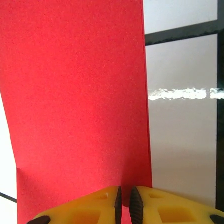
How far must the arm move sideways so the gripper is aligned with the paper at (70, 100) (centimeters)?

Something like 2.9 centimeters to the left.

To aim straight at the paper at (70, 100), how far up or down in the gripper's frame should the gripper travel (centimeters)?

Move 3.9 centimeters up.

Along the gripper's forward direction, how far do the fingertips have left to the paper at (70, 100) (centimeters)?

2.4 centimeters in the pointing direction.

